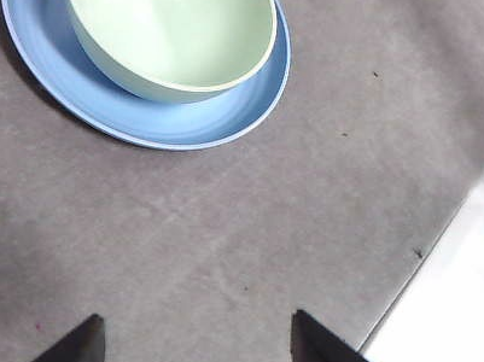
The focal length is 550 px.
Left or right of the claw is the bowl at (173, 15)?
Left, as far as I can tell.
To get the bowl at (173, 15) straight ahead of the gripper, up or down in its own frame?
You'd move up.
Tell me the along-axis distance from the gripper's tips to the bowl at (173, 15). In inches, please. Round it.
Around 13 in to go.
